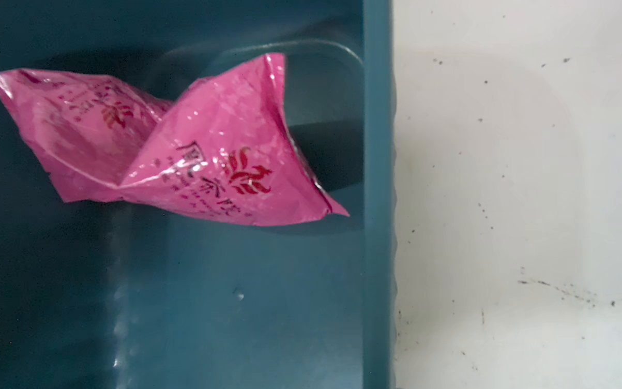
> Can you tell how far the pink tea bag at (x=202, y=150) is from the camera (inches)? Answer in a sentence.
The camera is separated from the pink tea bag at (x=202, y=150) by 5.2 inches.
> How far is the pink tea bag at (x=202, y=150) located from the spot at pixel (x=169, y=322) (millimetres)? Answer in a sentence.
The spot at pixel (x=169, y=322) lies at a distance from the pink tea bag at (x=202, y=150) of about 95 millimetres.
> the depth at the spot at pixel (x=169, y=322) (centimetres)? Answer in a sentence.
The camera sees the spot at pixel (x=169, y=322) at a depth of 18.4 centimetres.
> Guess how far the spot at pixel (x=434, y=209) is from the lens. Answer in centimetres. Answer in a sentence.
The distance between the lens and the spot at pixel (x=434, y=209) is 15.6 centimetres.
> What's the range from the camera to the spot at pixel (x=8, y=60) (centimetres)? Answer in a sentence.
The spot at pixel (x=8, y=60) is at a depth of 16.8 centimetres.
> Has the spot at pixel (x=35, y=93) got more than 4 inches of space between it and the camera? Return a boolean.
True
